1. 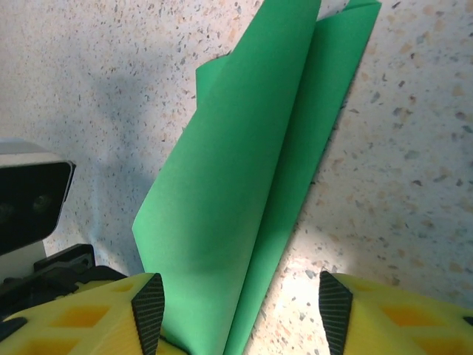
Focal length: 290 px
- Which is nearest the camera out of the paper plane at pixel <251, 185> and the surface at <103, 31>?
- the paper plane at pixel <251, 185>
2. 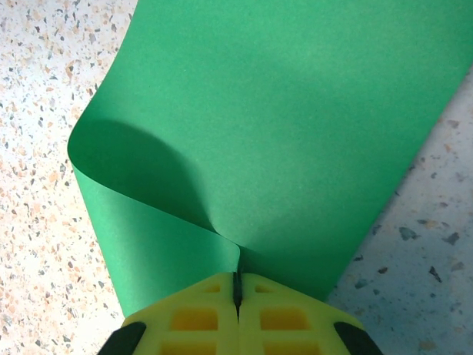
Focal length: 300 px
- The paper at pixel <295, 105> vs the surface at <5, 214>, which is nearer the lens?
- the paper at pixel <295, 105>
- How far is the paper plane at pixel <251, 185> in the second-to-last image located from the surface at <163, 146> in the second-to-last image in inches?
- 3.3 inches
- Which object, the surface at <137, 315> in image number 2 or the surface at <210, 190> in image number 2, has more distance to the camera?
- the surface at <210, 190> in image number 2
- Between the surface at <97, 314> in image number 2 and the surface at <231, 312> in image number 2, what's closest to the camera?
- the surface at <231, 312> in image number 2
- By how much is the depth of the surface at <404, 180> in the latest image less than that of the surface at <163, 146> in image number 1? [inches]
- 3.5 inches
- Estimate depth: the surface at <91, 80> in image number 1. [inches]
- 8.9 inches
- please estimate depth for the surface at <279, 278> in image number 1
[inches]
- 4.7 inches
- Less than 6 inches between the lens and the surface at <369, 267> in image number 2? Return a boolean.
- true
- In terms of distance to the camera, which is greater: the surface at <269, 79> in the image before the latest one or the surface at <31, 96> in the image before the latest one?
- the surface at <31, 96> in the image before the latest one
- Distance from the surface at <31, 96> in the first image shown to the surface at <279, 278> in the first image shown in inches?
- 14.6 inches
